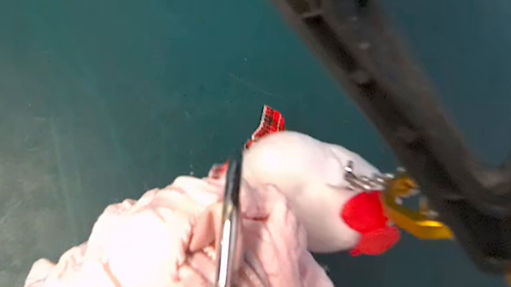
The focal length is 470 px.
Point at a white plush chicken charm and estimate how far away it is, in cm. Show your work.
Position in the image: (305, 166)
Opposite edges: (244, 154), (398, 237)
Size in the image = √((398 - 244)² + (237 - 154)²) = 175 px
True size ≈ 5.4 cm
Distance = focal length × true size / size in the image = 470 × 5.4 / 175 = 14.5 cm
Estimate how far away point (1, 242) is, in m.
0.248
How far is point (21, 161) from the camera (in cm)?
26.5
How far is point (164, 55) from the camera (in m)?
0.298
